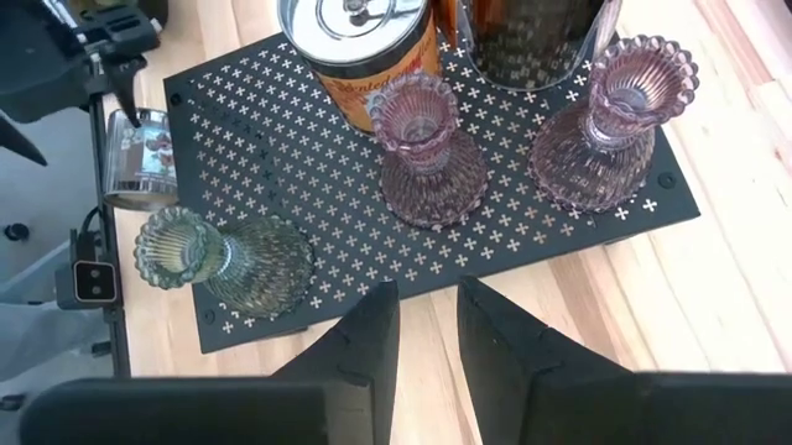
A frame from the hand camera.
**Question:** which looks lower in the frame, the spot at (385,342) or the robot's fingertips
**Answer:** the spot at (385,342)

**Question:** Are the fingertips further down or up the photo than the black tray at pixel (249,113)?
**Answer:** down

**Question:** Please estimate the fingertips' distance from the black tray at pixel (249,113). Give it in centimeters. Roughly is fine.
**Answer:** roughly 24 centimeters

